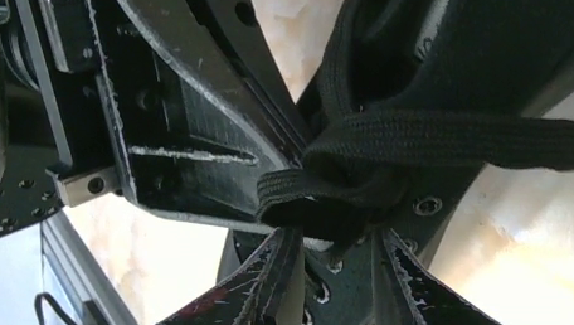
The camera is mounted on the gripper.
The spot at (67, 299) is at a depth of 70.6 cm.
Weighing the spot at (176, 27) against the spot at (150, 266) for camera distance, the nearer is the spot at (176, 27).
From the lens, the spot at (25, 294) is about 82.4 cm away.
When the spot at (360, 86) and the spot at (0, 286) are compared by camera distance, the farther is the spot at (0, 286).
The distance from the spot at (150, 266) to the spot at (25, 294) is 45.4 cm.
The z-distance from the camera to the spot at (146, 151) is 18.8 cm.
